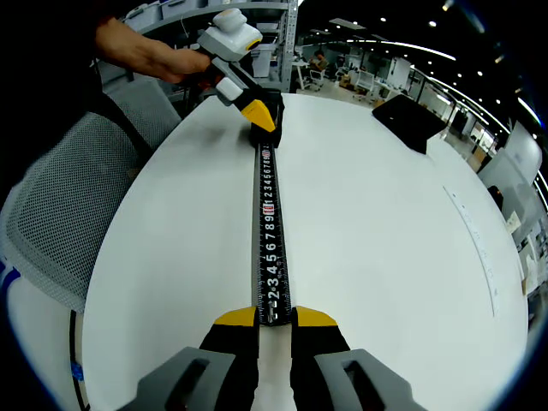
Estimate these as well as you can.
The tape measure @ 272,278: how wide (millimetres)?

around 21 mm

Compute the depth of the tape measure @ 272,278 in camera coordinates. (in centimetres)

around 12.0 cm

